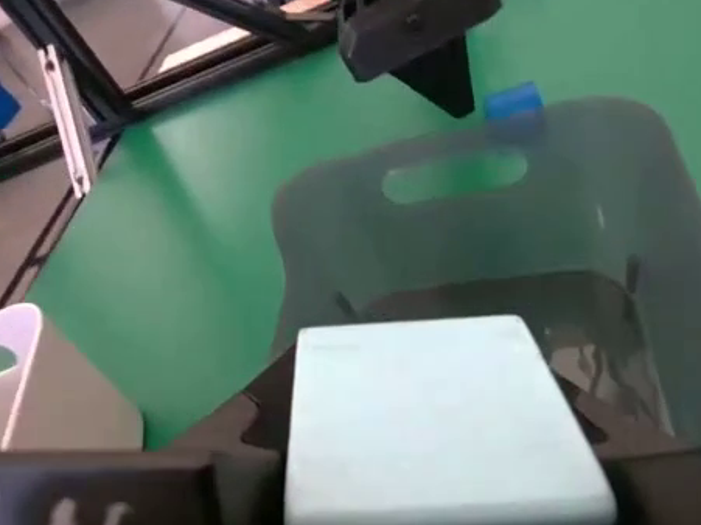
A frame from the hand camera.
(1) Give the depth of the dark translucent tub @ 491,246 relative to the camera. Tell me briefly.
Solution: 21.3 centimetres.
(2) what is distance of the mint green block @ 437,423 to the camera
Tell me briefly.
Solution: I'd say 6.2 centimetres.
(3) how far between the dark translucent tub @ 491,246 and the mint green block @ 437,423
Tell me briefly.
Solution: About 16.1 centimetres, straight-line.
(4) Can you tell how far the spot at pixel 372,285 is from the camera? Tell me briefly.
Solution: The depth is 23.4 centimetres.
(5) Distance from the spot at pixel 372,285 to the spot at pixel 459,314? Tell me briefly.
Solution: Approximately 4.1 centimetres.
(6) Checking: how far is the spot at pixel 283,392 from the spot at pixel 485,205? Tell me briefly.
Solution: The distance is about 14.7 centimetres.
